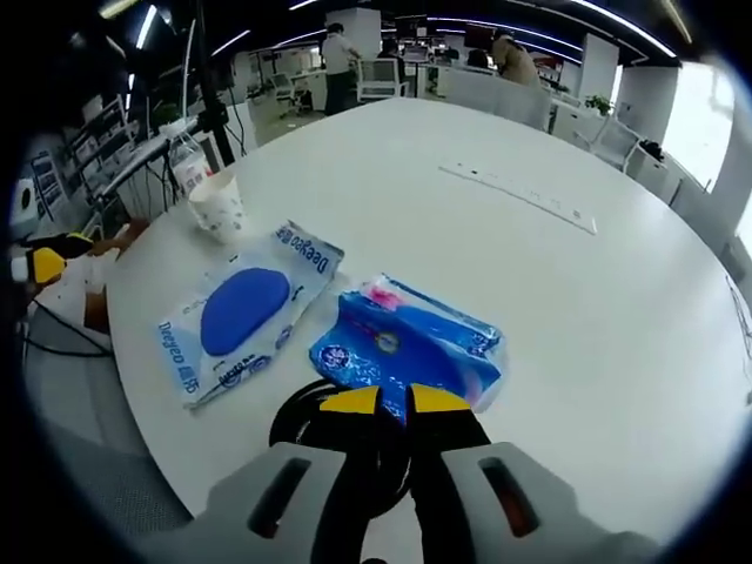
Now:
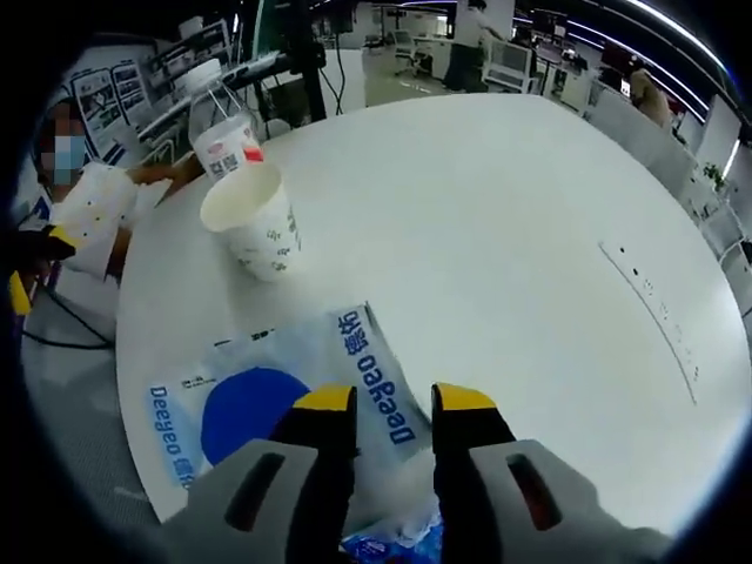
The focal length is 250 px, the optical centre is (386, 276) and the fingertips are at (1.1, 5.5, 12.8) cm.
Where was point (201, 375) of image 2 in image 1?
[197, 299]
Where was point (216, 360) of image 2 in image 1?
[206, 285]
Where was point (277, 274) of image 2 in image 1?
[236, 233]
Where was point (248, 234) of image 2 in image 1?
[221, 199]
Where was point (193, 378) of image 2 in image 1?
[191, 304]
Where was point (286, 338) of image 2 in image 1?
[249, 254]
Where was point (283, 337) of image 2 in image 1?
[247, 254]
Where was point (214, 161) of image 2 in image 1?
[189, 178]
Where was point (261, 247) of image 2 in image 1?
[228, 209]
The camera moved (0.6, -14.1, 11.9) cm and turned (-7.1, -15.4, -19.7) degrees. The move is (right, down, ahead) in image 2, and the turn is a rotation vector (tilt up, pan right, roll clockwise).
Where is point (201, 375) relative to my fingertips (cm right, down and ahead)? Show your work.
Match in image 1: (197, 299)
Lens distortion: too large to triangulate
Depth by eye: about 14.3 cm
Right of the camera: about -14.5 cm
Down from the camera: about 7.8 cm
Offset = (right, down, depth) - fingertips = (-14.5, 7.8, 14.3) - (1.1, 5.5, 12.8) = (-15.6, 2.3, 1.5) cm
Between the fingers? no
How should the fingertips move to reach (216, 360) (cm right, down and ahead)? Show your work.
Match in image 1: (206, 285)
Lens distortion: too large to triangulate
Depth by eye: about 14.9 cm
Right of the camera: about -12.9 cm
Down from the camera: about 6.4 cm
Offset = (right, down, depth) - fingertips = (-12.9, 6.4, 14.9) - (1.1, 5.5, 12.8) = (-14.0, 0.9, 2.1) cm
Between the fingers? no
